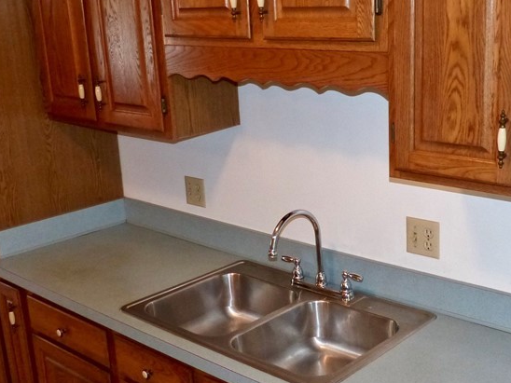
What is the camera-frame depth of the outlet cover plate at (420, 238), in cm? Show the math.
Opposite edges: (422, 218), (422, 256)
Actual size across the view ≈ 11.4 cm
Size in pixels = 256 - 218 = 38 px
Focal length ≈ 690 px
Depth = focal length * actual size / size in pixels = 690 * 11.4 / 38 = 207.0 cm
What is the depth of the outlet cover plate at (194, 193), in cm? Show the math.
Opposite edges: (194, 176), (196, 206)
Actual size across the view ≈ 11.9 cm
Size in pixels = sqrt((196 - 194)^2 + (206 - 176)^2) = 30 px
Depth = focal length * actual size / size in pixels = 690 * 11.9 / 30 = 273.7 cm
